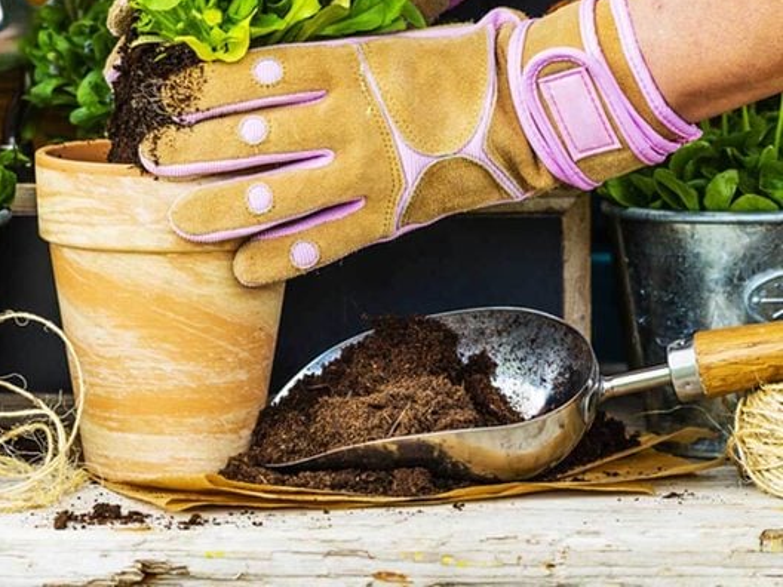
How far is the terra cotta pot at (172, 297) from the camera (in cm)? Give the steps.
Endpoints: (106, 142), (172, 481)
Real size ≈ 15.8 cm
Size in the image = sqrt((172 - 106)^2 + (481 - 142)^2) = 345 px
Focal length ≈ 2810 px
Distance = focal length * real size / size in the image = 2810 * 15.8 / 345 = 128.7 cm
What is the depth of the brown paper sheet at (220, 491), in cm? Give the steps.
Endpoints: (156, 507), (720, 460)
Real size ≈ 25.7 cm
Size in the image = sqrt((720 - 156)^2 + (507 - 460)^2) = 566 px
Distance = focal length * real size / size in the image = 2810 * 25.7 / 566 = 127.6 cm
